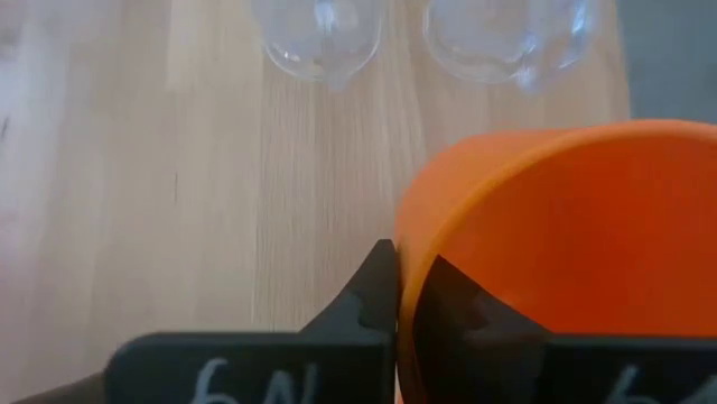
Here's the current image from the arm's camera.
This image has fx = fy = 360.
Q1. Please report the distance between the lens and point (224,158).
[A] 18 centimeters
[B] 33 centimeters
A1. [B] 33 centimeters

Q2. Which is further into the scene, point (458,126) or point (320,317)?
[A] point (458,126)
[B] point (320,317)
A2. [A] point (458,126)

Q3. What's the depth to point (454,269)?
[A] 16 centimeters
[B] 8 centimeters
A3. [B] 8 centimeters

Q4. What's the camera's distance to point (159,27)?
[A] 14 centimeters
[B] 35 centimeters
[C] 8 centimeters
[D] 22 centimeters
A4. [B] 35 centimeters

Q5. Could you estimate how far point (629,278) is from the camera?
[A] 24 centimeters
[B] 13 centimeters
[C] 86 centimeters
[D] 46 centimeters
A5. [B] 13 centimeters

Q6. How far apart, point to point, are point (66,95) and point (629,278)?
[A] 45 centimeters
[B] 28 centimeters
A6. [A] 45 centimeters

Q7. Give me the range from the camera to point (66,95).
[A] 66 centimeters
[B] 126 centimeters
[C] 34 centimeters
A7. [C] 34 centimeters

